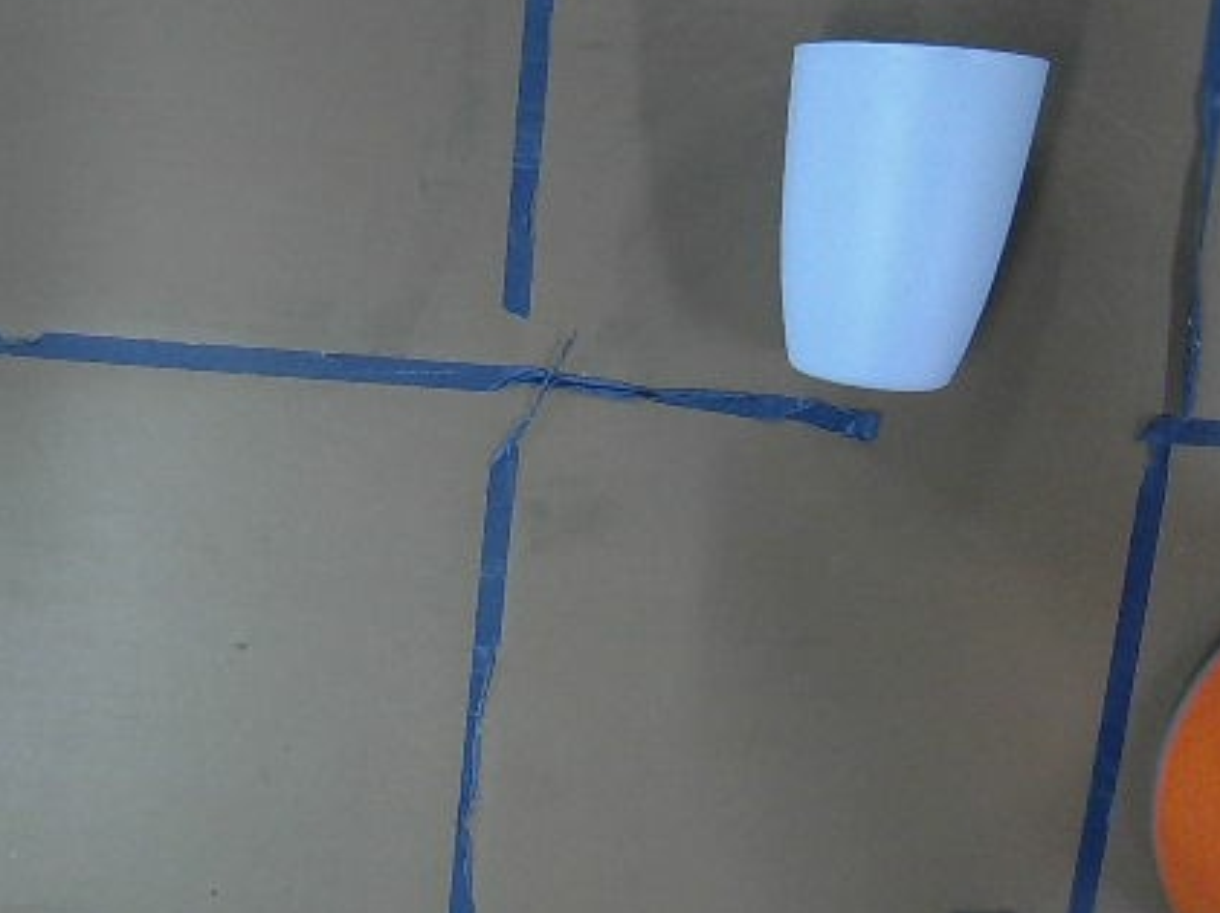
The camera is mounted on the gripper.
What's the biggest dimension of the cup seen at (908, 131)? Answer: 108 mm
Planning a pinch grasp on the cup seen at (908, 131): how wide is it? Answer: 70 mm
